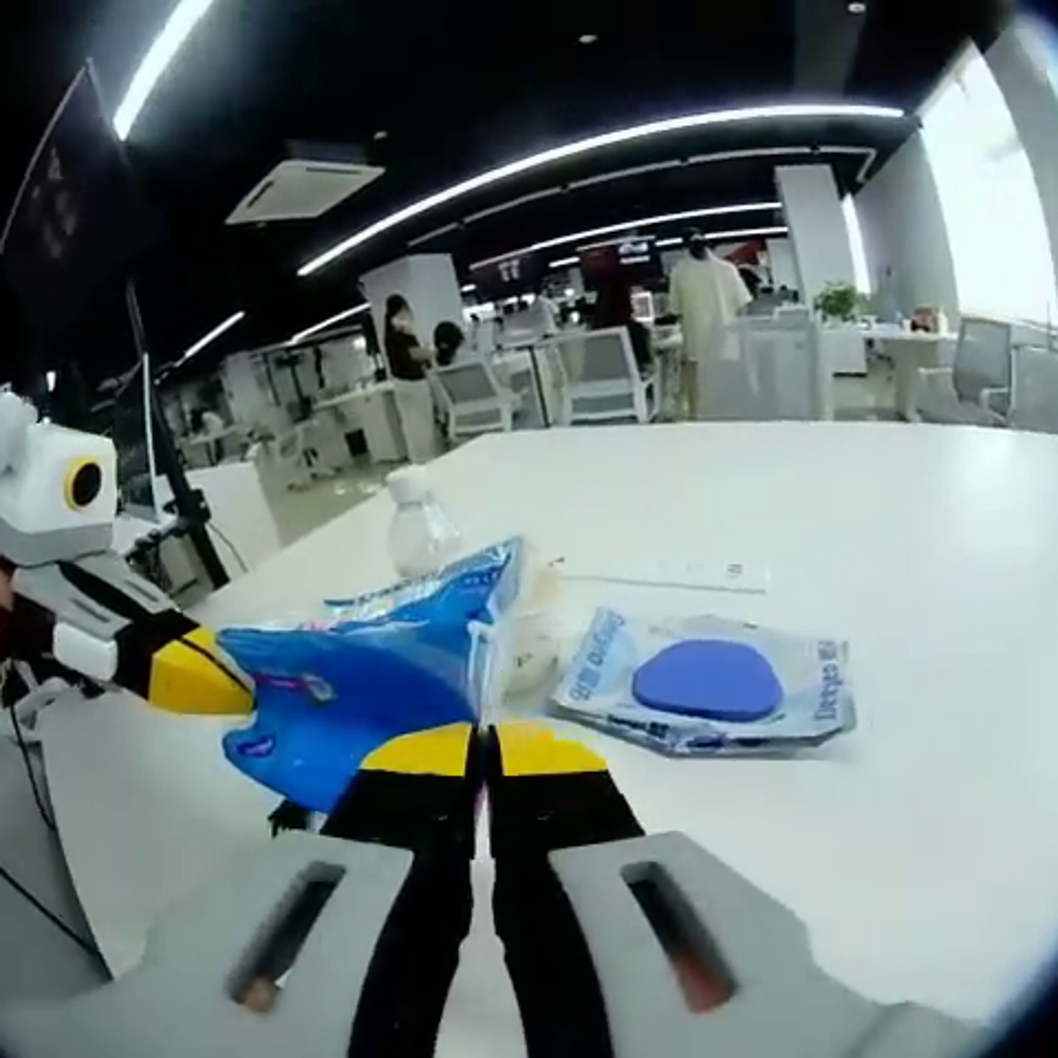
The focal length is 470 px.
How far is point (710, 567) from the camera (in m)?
0.431
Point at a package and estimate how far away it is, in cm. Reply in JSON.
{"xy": [812, 710], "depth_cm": 21.9}
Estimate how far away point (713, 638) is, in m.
0.323
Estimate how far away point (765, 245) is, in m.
4.037
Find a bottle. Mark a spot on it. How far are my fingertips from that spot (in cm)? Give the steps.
Where the fingertips would meet: at (511, 703), depth: about 12.8 cm
Bottle: at (426, 541), depth: about 34.8 cm
Ahead = object depth - fingertip depth = 34.8 - 12.8 = 22.0 cm
Right of the fingertips: about -4.6 cm
Down from the fingertips: about -3.5 cm
Total distance = sqrt(ahead^2 + right^2 + down^2) = sqrt(22.0^2 + (-4.6)^2 + (-3.5)^2) = 22.7 cm
